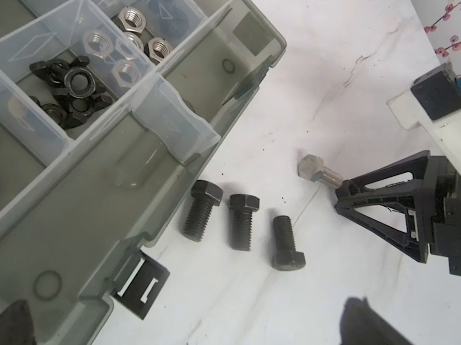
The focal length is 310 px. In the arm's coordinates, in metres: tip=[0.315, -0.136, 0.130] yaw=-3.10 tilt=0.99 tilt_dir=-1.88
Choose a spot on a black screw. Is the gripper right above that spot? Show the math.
Black screw: at (207, 192)
Where the gripper would land: (114, 312)
Offset right in the picture ≈ 0.070 m
Offset up in the picture ≈ 0.073 m
Picture right, in the arm's axes = (cos(yaw), sin(yaw)) = (cos(-3.10), sin(-3.10)) = (-0.999, -0.042)
Picture up, in the arm's axes = (-sin(yaw), cos(yaw)) = (0.042, -0.999)
Move = offset right · picture right + offset up · picture up = 0.070 · (-0.999, -0.042) + 0.073 · (0.042, -0.999) = (-0.067, -0.076) m
New position = tip + move = (0.315, -0.136) + (-0.067, -0.076) = (0.248, -0.212) m
Distance to move = √((-0.067)² + (-0.076)²) = 0.101 m
Lined up (within 0.02 m)? 0.101 ≥ 0.02, so no
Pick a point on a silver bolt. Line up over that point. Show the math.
Silver bolt: at (312, 172)
Where the gripper would land: (114, 312)
Offset right in the picture ≈ 0.197 m
Offset up in the picture ≈ 0.111 m
Picture right, in the arm's axes = (cos(yaw), sin(yaw)) = (cos(-3.10), sin(-3.10)) = (-0.999, -0.042)
Picture up, in the arm's axes = (-sin(yaw), cos(yaw)) = (0.042, -0.999)
Move = offset right · picture right + offset up · picture up = 0.197 · (-0.999, -0.042) + 0.111 · (0.042, -0.999) = (-0.192, -0.119) m
New position = tip + move = (0.315, -0.136) + (-0.192, -0.119) = (0.123, -0.255) m
Distance to move = √((-0.192)² + (-0.119)²) = 0.226 m
Lined up already (within 0.02 m)? 0.226 ≥ 0.02, so no
